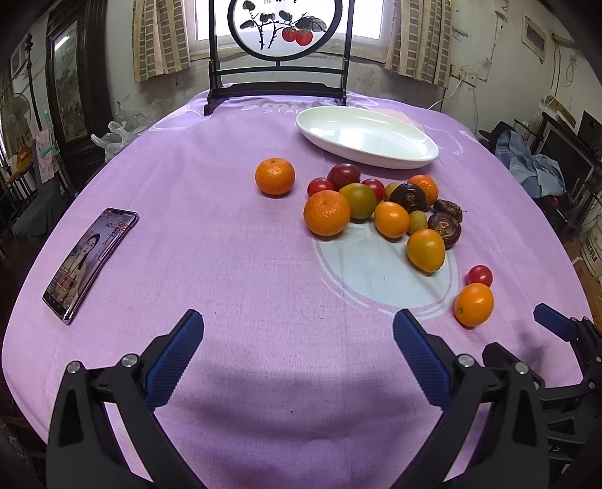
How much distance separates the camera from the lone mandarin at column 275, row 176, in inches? 9.6in
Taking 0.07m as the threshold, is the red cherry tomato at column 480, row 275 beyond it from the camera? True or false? true
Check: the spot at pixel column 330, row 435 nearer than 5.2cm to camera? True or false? false
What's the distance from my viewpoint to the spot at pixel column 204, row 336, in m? 0.155m
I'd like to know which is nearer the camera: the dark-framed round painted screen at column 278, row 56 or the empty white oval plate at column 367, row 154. the empty white oval plate
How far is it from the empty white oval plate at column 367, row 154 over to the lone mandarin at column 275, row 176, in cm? 12.8cm
